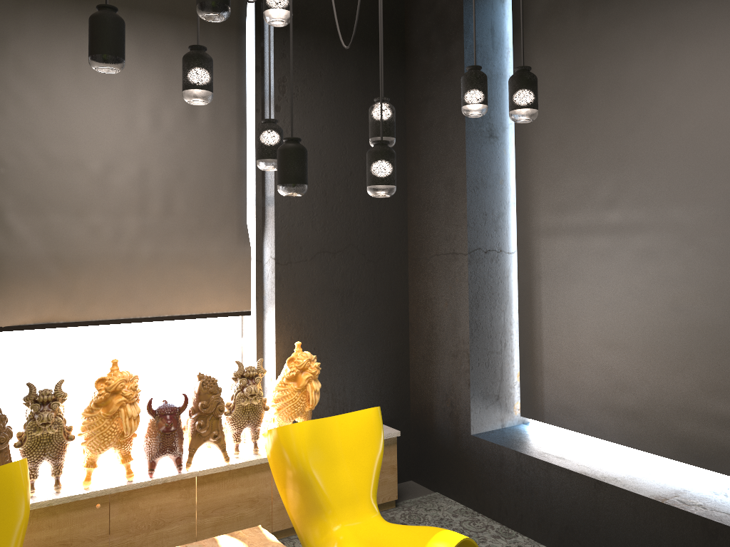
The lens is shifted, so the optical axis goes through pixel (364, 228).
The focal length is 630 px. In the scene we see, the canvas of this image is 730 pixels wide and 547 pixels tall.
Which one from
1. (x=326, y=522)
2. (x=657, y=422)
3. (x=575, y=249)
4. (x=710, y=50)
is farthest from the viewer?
(x=575, y=249)

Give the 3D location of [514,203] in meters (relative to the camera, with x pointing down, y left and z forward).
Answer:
(-0.18, -1.07, 4.51)

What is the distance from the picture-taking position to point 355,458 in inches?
129

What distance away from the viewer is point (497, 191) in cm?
443

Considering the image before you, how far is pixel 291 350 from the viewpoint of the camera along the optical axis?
14.1ft

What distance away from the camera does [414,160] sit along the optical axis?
4.78m

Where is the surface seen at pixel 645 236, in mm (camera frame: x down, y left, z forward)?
(47, -1608, 3613)

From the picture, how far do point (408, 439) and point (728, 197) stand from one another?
280 cm

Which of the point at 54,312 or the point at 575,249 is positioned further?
the point at 575,249

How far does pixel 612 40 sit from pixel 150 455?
3.57 metres

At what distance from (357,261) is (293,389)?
45.6 inches

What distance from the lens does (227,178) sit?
4.32 meters

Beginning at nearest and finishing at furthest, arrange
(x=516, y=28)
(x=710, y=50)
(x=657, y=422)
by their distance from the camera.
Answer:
(x=710, y=50) → (x=657, y=422) → (x=516, y=28)

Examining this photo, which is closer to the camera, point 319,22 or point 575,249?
point 575,249

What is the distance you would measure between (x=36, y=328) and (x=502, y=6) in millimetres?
3730

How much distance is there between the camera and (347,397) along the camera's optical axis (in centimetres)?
450

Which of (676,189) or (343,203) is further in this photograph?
(343,203)

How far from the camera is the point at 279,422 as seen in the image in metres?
3.81

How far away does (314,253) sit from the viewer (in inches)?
174

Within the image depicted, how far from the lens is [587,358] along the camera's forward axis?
12.9ft

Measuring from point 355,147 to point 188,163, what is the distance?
1194 millimetres

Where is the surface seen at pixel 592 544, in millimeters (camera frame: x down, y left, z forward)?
(1702, -1220, 3387)

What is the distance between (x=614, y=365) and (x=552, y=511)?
0.92 metres
